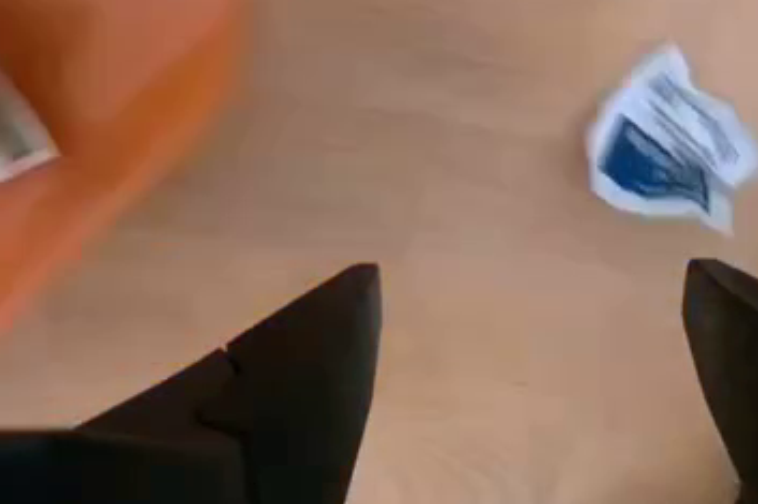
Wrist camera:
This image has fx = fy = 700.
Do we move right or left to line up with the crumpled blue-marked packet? right
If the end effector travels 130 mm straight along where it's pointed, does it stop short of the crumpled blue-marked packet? no
